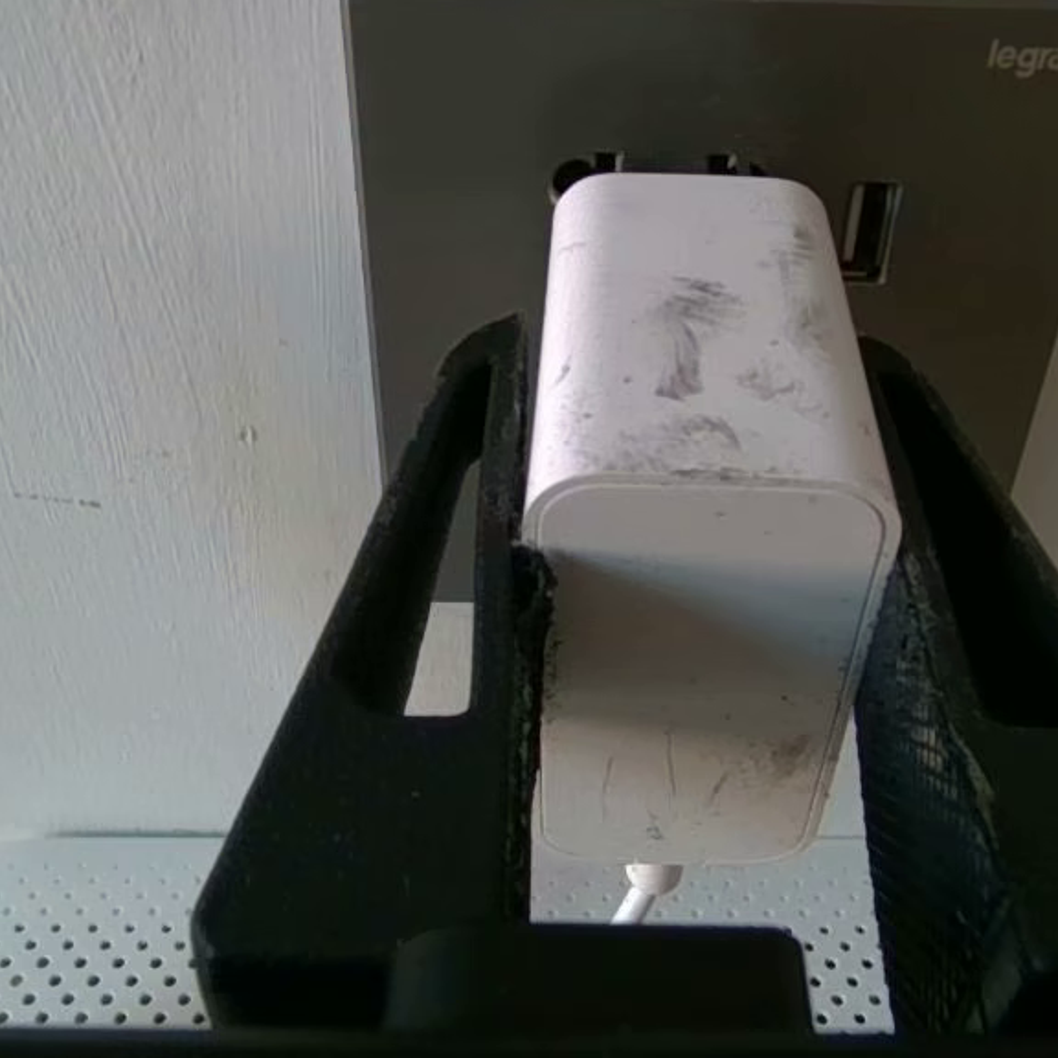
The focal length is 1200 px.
Prompt: If a vertical crop line were drawn between the wall socket and the adapter, which side, left or right, should you keep to retain the adapter?
[A] left [B] right
Response: [A] left

Prompt: Under the rule 'ignore the adapter unless it is the nearer of it and the wall socket to the lens', is the adapter ignored?
[A] yes [B] no
Response: [B] no

Prompt: Imagine looking back at the camera from the far side of the scene. Would the adapter be on your right or left compared to the wall socket?
[A] right [B] left
Response: [A] right

Prompt: Would a camera move just long enough to touch the wall socket be too short to touch the adapter?
[A] yes [B] no
Response: [B] no

Prompt: Trimming the picture strip by strip from its top, does the wall socket survive longer than the adapter?
[A] yes [B] no
Response: [B] no

